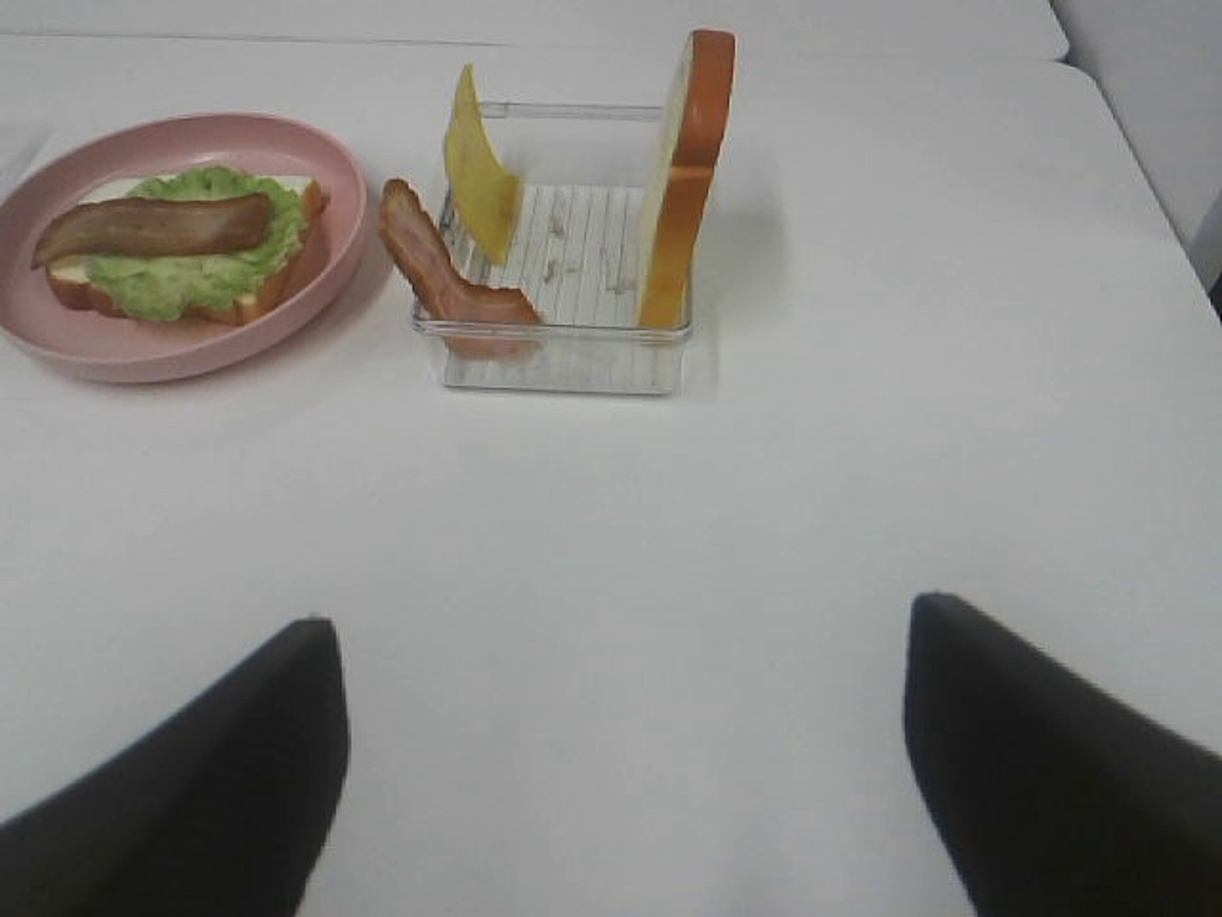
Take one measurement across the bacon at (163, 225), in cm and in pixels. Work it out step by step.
True size ≈ 12.2 cm
Edge pixels: (40, 235), (271, 218)
Apparent size = √((271 - 40)² + (235 - 218)²) = 232 px
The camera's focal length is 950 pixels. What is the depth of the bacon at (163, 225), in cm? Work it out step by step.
Depth = focal length × true size / apparent size = 950 × 12.2 / 232 = 50.0 cm
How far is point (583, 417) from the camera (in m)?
0.47
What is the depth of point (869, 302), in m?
0.52
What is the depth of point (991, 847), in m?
0.10
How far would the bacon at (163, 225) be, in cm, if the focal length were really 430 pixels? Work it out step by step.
Depth = focal length × true size / apparent size = 430 × 12.2 / 232 = 22.6 cm
